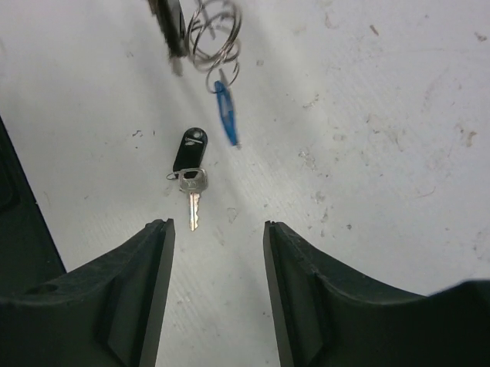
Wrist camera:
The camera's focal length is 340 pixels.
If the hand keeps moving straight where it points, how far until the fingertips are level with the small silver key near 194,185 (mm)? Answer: The small silver key near 194,185: 103 mm.
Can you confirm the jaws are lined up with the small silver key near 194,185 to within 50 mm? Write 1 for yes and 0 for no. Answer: 0
